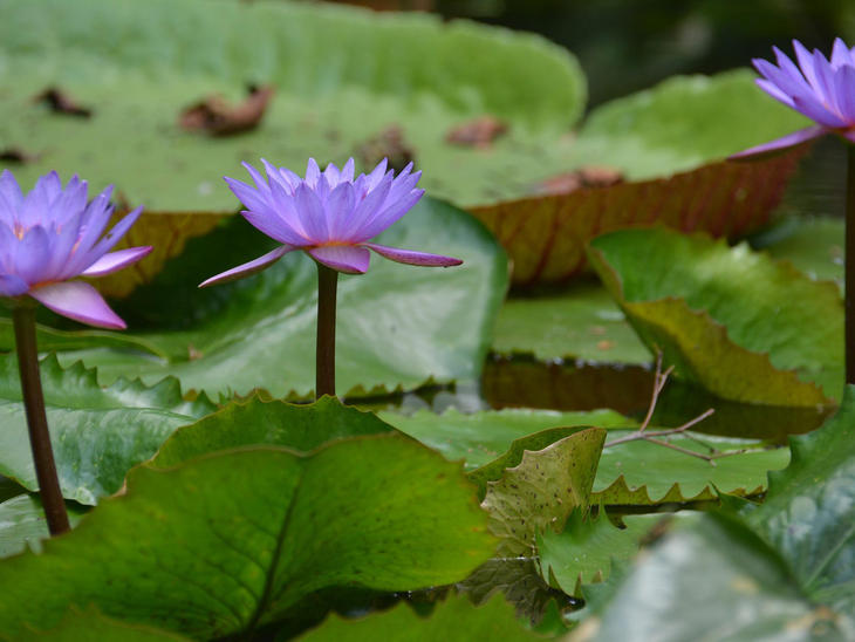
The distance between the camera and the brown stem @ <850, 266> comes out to 26.4 inches.
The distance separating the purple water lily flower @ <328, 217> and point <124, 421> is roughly 5.7 inches.
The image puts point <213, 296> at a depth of 33.1 inches.
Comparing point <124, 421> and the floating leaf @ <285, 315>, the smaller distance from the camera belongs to point <124, 421>.
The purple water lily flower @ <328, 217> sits 22.1 inches from the camera.
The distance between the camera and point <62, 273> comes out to 20.6 inches.
